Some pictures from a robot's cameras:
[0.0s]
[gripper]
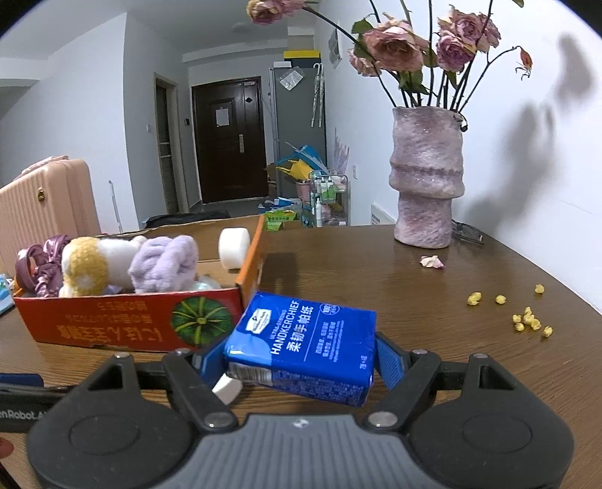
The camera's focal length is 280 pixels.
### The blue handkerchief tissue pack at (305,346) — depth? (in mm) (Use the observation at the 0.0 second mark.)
122 millimetres

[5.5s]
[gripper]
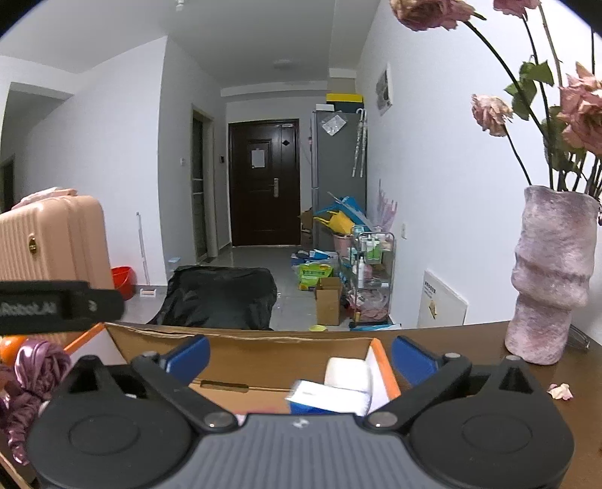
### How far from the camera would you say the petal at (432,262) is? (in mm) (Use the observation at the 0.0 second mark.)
385 millimetres

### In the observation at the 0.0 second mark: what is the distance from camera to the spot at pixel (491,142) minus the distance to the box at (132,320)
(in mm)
237 millimetres

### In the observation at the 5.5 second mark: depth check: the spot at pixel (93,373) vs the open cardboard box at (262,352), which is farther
the open cardboard box at (262,352)

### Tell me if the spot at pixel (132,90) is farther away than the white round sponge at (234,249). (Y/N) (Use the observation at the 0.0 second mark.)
Y

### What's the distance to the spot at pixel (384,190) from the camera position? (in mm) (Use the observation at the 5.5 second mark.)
2036 millimetres

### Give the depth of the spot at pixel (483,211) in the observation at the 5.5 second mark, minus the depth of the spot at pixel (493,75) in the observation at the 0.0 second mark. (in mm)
402 millimetres

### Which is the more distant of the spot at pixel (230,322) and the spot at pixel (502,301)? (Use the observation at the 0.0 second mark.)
the spot at pixel (502,301)

